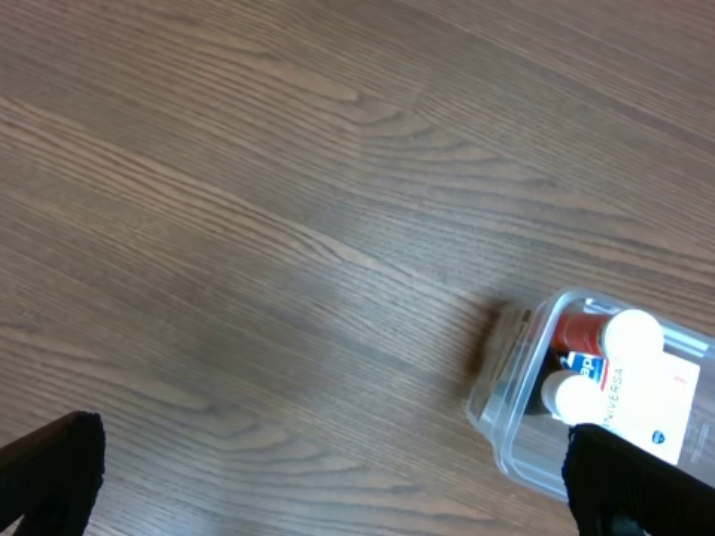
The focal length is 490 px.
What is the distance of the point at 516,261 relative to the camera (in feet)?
1.364

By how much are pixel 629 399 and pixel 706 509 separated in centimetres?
32.3

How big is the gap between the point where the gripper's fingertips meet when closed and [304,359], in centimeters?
30.0

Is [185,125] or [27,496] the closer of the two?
[27,496]

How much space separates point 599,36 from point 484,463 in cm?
38.3

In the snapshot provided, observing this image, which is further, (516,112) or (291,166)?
(516,112)

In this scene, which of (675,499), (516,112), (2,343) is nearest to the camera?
(675,499)

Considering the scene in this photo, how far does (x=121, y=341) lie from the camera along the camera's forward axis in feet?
1.221

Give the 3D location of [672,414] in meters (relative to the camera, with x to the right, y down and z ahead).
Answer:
(0.222, 0.104, 0.350)

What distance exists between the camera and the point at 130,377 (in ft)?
1.220

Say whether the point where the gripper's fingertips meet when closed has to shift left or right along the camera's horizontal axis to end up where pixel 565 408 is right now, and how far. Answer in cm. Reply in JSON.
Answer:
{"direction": "right", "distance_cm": 13.1}

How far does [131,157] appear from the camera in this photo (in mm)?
379

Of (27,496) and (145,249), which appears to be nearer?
(27,496)

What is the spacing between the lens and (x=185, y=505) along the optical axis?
0.373m

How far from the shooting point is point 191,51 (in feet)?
1.277

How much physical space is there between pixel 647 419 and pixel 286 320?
0.889 ft

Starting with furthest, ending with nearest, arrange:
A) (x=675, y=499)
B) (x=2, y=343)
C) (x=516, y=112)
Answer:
(x=516, y=112), (x=2, y=343), (x=675, y=499)

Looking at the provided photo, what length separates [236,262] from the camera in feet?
1.267

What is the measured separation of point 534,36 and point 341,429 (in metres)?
0.373

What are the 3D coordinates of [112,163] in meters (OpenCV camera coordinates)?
(-0.197, -0.084, 0.377)

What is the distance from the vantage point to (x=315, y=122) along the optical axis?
1.310 ft

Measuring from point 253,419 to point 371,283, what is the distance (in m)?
0.144

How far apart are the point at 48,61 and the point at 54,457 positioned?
0.410 m

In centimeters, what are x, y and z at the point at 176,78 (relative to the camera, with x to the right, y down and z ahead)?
(-14.8, -15.5, 38.7)

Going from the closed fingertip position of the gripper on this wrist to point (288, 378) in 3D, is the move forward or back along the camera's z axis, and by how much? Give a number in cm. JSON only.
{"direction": "forward", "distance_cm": 29.2}

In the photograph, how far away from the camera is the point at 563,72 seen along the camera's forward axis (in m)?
0.429

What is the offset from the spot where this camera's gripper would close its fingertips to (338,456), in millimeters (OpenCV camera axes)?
(-10, 118, 295)
